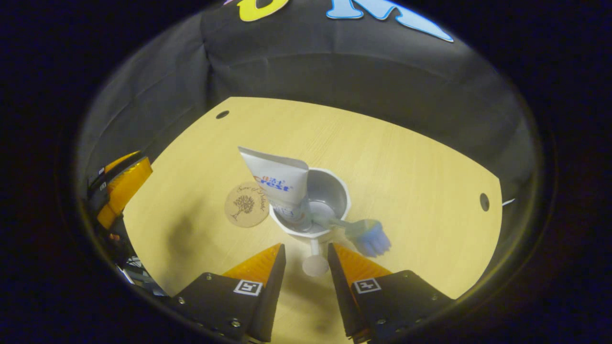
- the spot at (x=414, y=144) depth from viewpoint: 28.3 centimeters
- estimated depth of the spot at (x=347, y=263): 10.1 centimeters
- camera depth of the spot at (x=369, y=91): 32.7 centimeters
